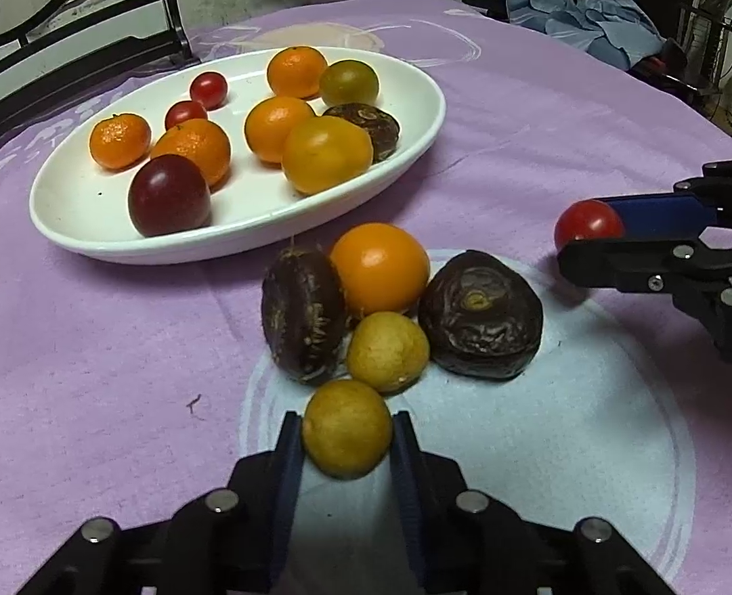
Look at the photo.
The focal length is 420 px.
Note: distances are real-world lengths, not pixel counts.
(1) If I drew a straight line from point (x=169, y=256) to point (x=26, y=109), how long would it be? No need to be exact.
Solution: 0.39 meters
(2) If I drew a straight line from point (x=437, y=55) to point (x=640, y=434), how long would it be? No need to be exact.
Solution: 0.36 meters
(3) If I drew a straight line from point (x=537, y=135) to point (x=12, y=133), how long would it be? No need to be exact.
Solution: 0.53 meters
(4) How far from the camera would you say point (x=502, y=89) is? No need to be exact.
Solution: 0.30 meters
(5) What distance is point (x=537, y=135) from the camera at? No need to be exact.
Solution: 0.25 meters
